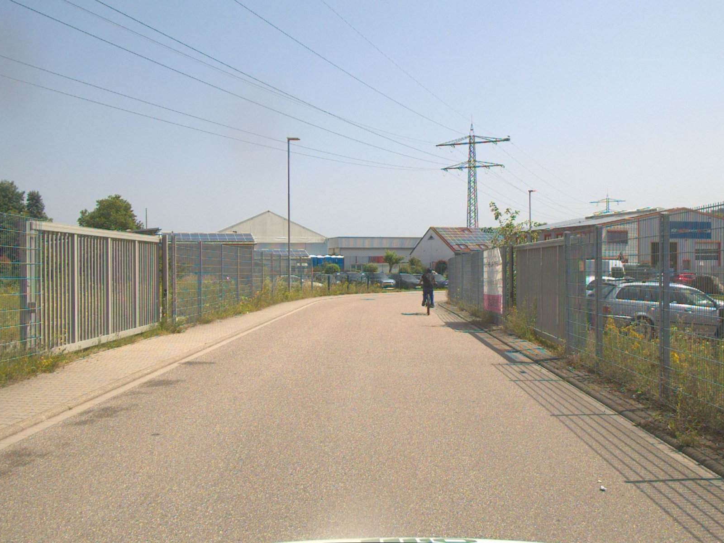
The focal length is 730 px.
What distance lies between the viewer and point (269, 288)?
1162 inches

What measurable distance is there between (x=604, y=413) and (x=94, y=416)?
5395 mm

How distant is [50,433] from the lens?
6.67 metres

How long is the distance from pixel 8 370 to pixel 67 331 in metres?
2.77

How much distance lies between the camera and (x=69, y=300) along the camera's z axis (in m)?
12.1

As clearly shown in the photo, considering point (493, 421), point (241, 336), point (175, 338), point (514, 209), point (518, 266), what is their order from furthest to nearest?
point (514, 209)
point (518, 266)
point (241, 336)
point (175, 338)
point (493, 421)

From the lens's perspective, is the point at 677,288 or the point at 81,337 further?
the point at 81,337

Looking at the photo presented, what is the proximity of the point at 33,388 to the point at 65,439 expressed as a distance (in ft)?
9.36

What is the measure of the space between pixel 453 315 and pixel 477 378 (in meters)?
15.0

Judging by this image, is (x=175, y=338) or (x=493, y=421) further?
(x=175, y=338)

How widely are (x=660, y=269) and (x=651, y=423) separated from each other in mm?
1872

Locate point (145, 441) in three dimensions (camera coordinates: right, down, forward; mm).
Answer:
(-1900, 1418, 6461)

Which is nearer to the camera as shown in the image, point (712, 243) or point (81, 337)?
point (712, 243)

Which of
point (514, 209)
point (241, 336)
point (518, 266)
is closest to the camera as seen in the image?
point (241, 336)

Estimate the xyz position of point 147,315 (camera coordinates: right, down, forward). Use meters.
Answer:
(-4.64, 0.90, 15.96)

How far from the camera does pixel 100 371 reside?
10.3 meters

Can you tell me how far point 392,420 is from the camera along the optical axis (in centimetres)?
733

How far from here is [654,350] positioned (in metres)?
9.77

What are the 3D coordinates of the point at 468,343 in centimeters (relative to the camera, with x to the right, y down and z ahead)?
(224, 144, 1535)

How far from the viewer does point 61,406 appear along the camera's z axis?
7839 millimetres

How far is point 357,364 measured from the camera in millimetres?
11515

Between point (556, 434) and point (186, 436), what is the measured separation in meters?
3.39

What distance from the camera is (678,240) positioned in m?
7.86
